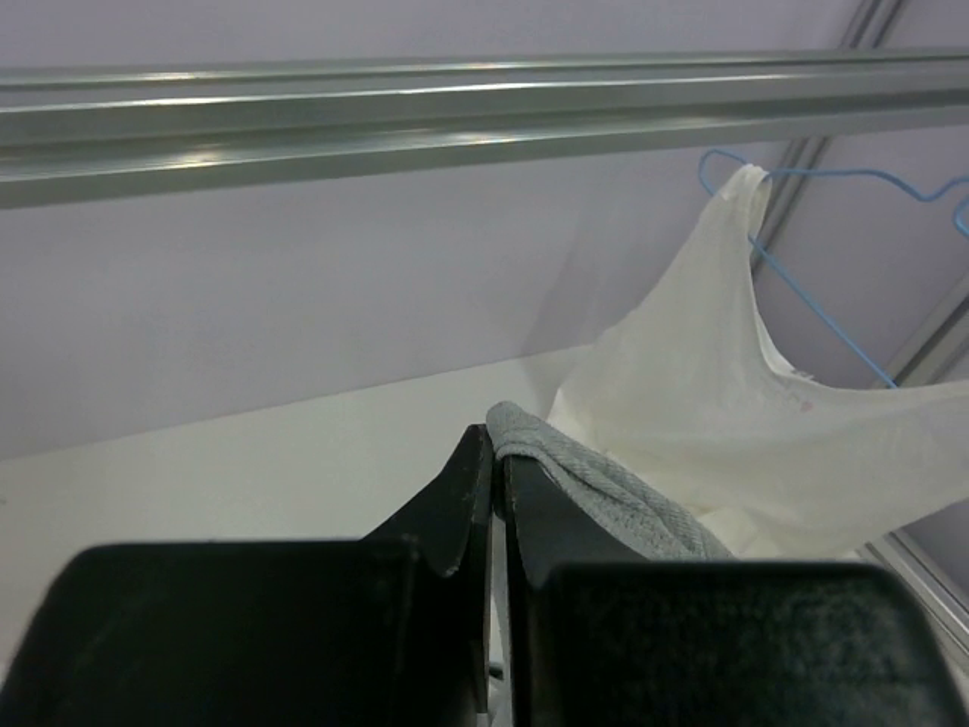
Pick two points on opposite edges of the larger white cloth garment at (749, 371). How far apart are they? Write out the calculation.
True size: about 30.1 cm
Opposite edges: (651, 292), (924, 514)
Size in the image = sqrt((924 - 651)^2 + (514 - 292)^2) = 352 px
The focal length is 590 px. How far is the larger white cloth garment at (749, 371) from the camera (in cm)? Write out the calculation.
Distance = focal length * true size / size in the image = 590 * 30.1 / 352 = 50.5 cm
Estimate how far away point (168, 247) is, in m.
0.53
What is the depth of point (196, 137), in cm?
18.3
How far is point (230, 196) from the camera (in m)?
0.51
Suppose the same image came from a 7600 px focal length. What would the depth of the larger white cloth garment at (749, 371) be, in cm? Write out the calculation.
Distance = focal length * true size / size in the image = 7600 * 30.1 / 352 = 649.9 cm
